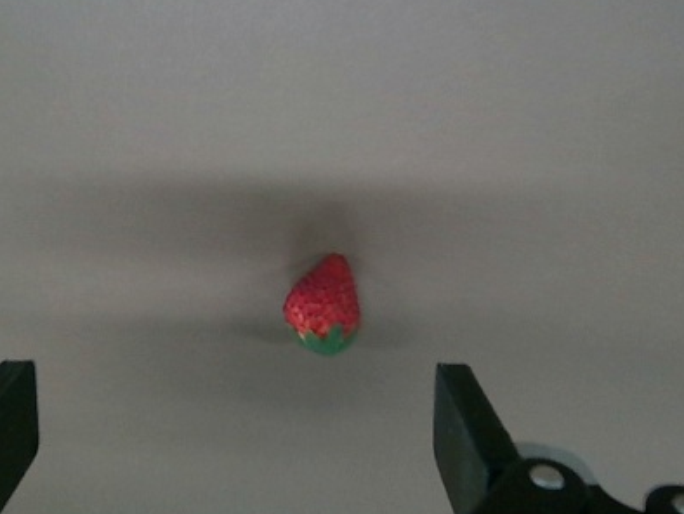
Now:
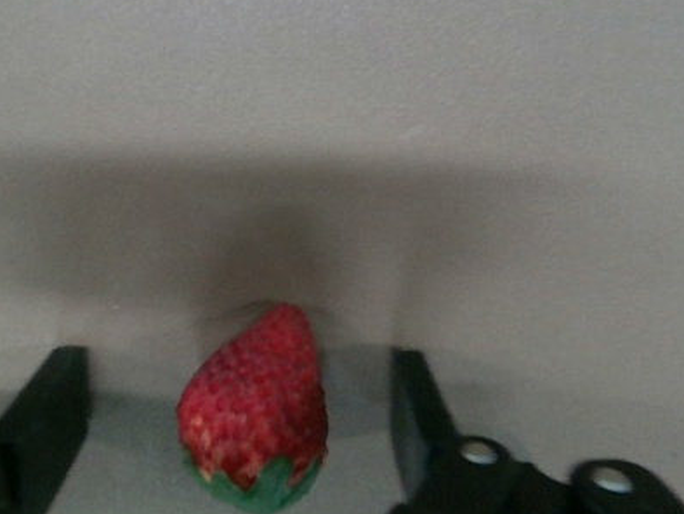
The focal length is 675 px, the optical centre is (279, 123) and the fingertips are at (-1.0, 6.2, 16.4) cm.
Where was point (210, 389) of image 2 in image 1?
[300, 294]
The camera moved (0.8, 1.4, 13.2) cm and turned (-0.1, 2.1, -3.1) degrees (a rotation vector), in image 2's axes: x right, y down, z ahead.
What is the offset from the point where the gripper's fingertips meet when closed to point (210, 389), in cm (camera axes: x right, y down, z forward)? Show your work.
Match in image 1: (300, 294)
Lens distortion: small
Corrected for the turn = (300, 294) rotated by (0.1, -2.1, 3.1) degrees = (266, 293)
Disparity in y = 293 - 389 = -96 px
Pixels from centre = 293 - 123 = 170 px
Depth = (focal length * move down - pixels from centre * move ahead) / disparity = (675 * 1.4 - 170 * 13.2) / (-96) = (945 - 2244) / (-96) = -1299 / (-96) = 13.5 cm
Right of the camera = (x - centre x) * depth / focal length = (210 - 279) * 13.5 / 675 = -1.4 cm
Down from the camera = (y - centre y) * depth / focal length = (389 - 123) * 13.5 / 675 = 5.3 cm
Offset = (right, down, depth) - fingertips = (-1.4, 5.3, 13.5) - (-1.0, 6.2, 16.4) = (-0.4, -0.9, -2.9) cm
Would the fingertips close on that exact spot? maybe
